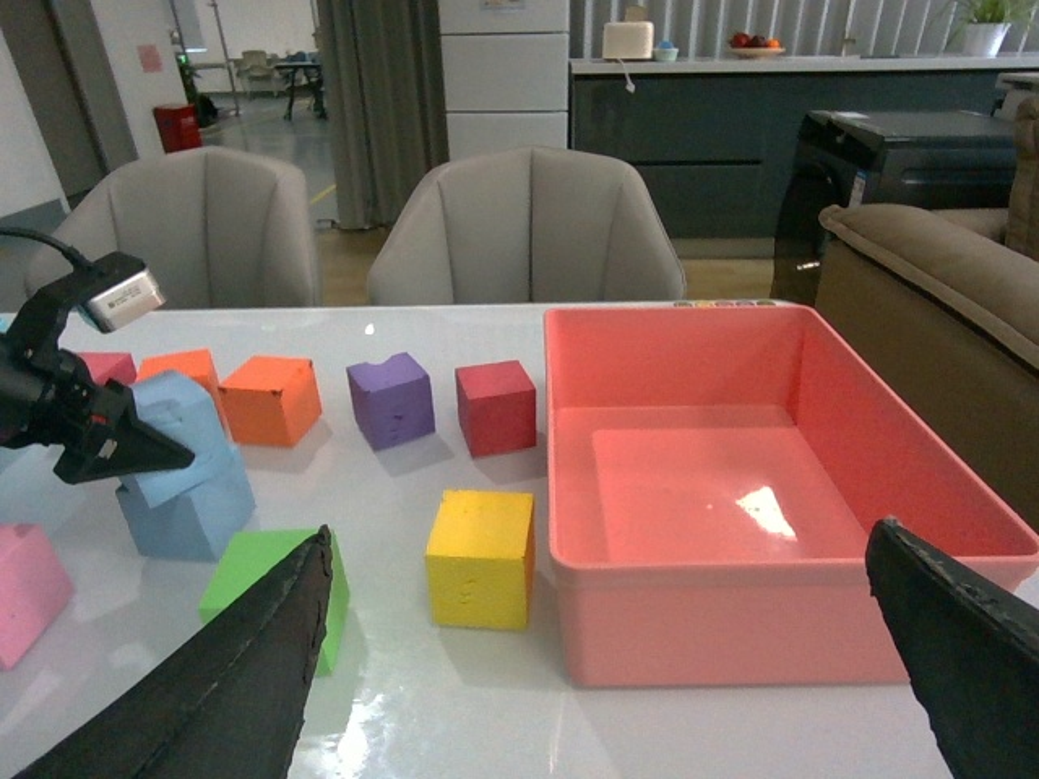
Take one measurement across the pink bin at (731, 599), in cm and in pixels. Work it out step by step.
Actual size ≈ 29.1 cm
Opposite edges: (550, 497), (993, 490)
Size in the image = √((993 − 550)² + (497 − 490)²) = 443 px
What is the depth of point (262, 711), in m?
0.078
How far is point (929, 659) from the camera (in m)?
0.085
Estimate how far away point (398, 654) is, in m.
0.395
